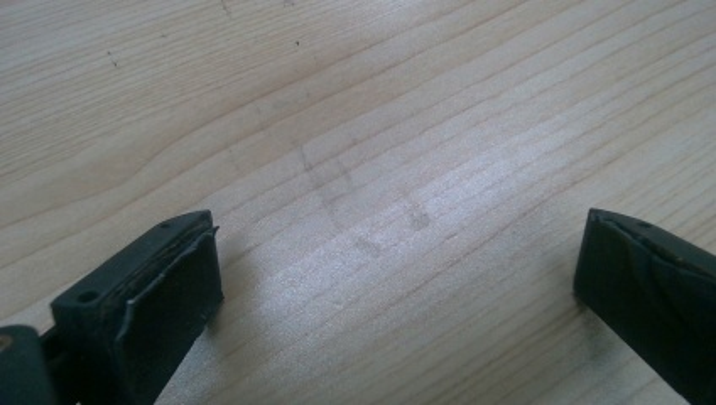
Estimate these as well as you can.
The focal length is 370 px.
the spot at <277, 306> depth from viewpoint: 10 centimeters
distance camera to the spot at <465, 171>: 11 centimeters
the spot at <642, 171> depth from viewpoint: 11 centimeters
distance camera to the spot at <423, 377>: 9 centimeters
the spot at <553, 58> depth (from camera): 12 centimeters
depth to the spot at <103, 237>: 10 centimeters
